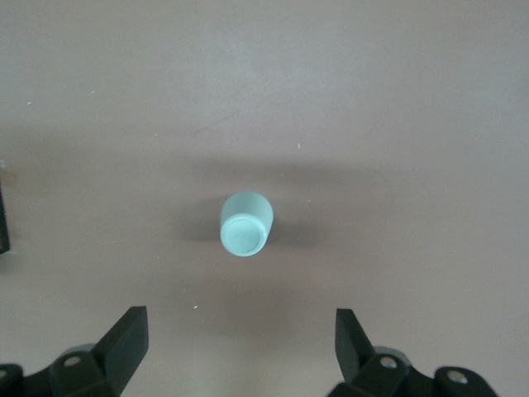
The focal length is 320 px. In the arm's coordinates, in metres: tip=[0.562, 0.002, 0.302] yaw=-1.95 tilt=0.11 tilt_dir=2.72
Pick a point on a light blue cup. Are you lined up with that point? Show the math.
Light blue cup: at (246, 215)
Where the gripper would land: (257, 197)
Gap right in the picture ≈ -0.012 m
Gap up in the picture ≈ -0.009 m
Picture right, in the arm's axes = (cos(yaw), sin(yaw)) = (cos(-1.95), sin(-1.95)) = (-0.370, -0.929)
Picture up, in the arm's axes = (-sin(yaw), cos(yaw)) = (0.929, -0.370)
Move = gap right * picture right + gap up * picture up = -0.012 * (-0.370, -0.929) + (-0.009) * (0.929, -0.370) = (-0.004, 0.014) m
New position = tip + move = (0.562, 0.002) + (-0.004, 0.014) = (0.558, 0.016) m
Length of the move = sqrt((-0.004)^2 + 0.014^2) = 0.015 m
Lined up (within 0.02 m)? 0.015 < 0.02, so yes
